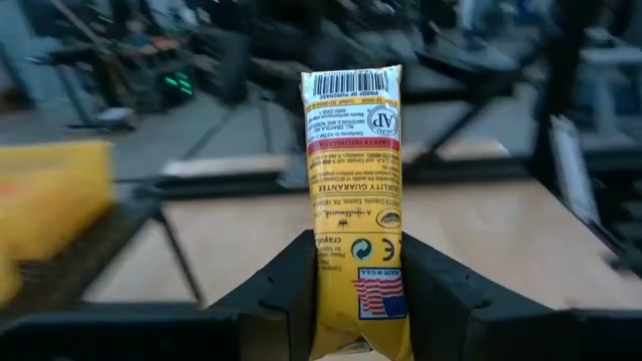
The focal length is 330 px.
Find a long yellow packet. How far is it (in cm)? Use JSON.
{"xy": [351, 96], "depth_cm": 9.7}
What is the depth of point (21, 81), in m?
4.269
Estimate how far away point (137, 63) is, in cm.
410.0
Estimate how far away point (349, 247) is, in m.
0.090
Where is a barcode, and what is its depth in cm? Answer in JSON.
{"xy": [331, 83], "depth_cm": 9.9}
